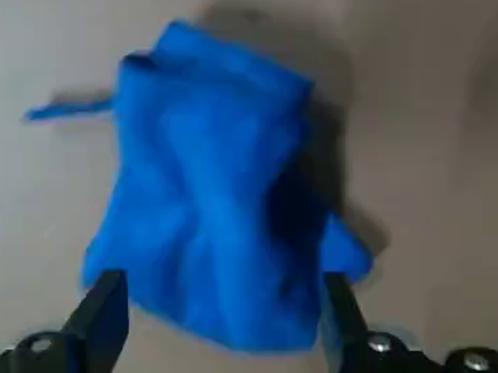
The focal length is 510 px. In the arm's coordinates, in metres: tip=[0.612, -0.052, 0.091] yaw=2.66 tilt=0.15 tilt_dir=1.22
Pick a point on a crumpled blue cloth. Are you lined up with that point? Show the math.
Crumpled blue cloth: at (213, 201)
Going straight down, the gripper lands at: (231, 217)
Gap right in the picture ≈ -0.006 m
Gap up in the picture ≈ 0.006 m
Picture right, in the arm's axes = (cos(yaw), sin(yaw)) = (cos(2.66), sin(2.66)) = (-0.886, 0.463)
Picture up, in the arm's axes = (-sin(yaw), cos(yaw)) = (-0.463, -0.886)
Move = gap right * picture right + gap up * picture up = -0.006 * (-0.886, 0.463) + 0.006 * (-0.463, -0.886) = (0.003, -0.008) m
New position = tip + move = (0.612, -0.052) + (0.003, -0.008) = (0.615, -0.060) m
Distance to move = sqrt(0.003^2 + (-0.008)^2) = 0.009 m
Lined up (within 0.02 m)? 0.009 < 0.02, so yes
